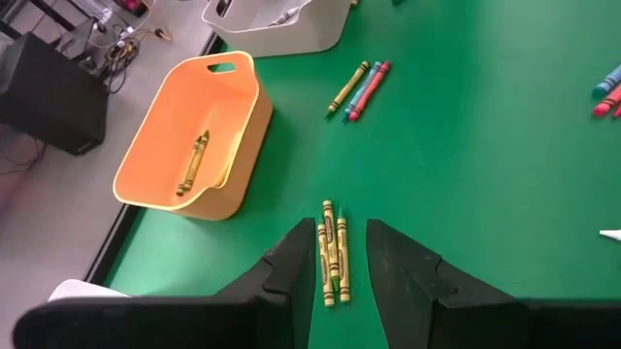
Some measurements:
<question>Work out how far the surface at (419,27) is from the surface at (100,79). (Unit: metres) Roughly is fine.</question>
<answer>About 2.82 m.</answer>
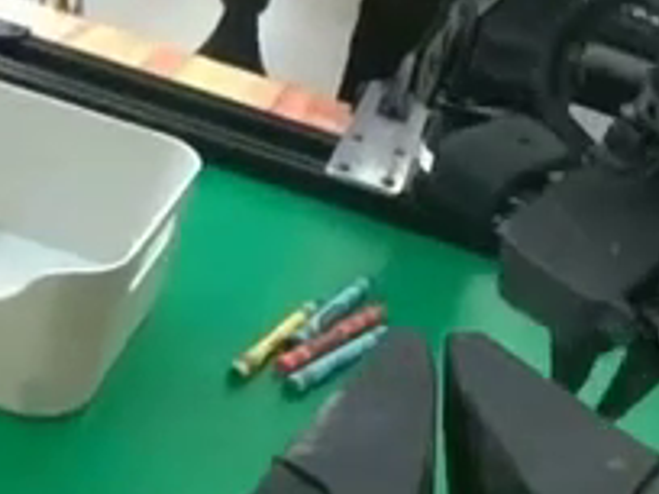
<question>Work out how far the surface at (618,330) is from the surface at (82,256). (Unit: metres) Roughly is fine.</question>
<answer>About 0.30 m.</answer>
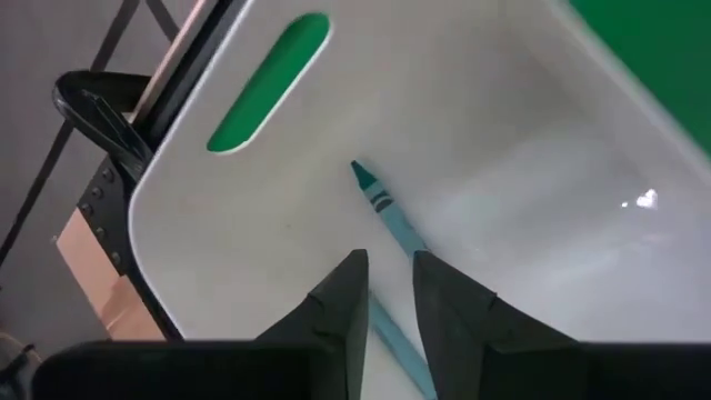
<question>Work out how far the surface at (652,142) is from the surface at (111,363). (Unit: metres) Roughly is fine.</question>
<answer>About 0.14 m.</answer>
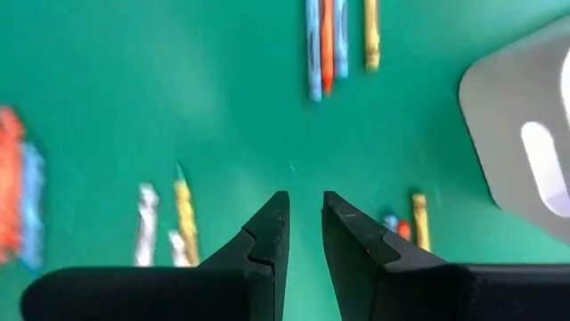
<question>Work out how far the surface at (472,218) is from the surface at (350,194). (Unit: metres) Roughly is fine.</question>
<answer>About 0.10 m.</answer>
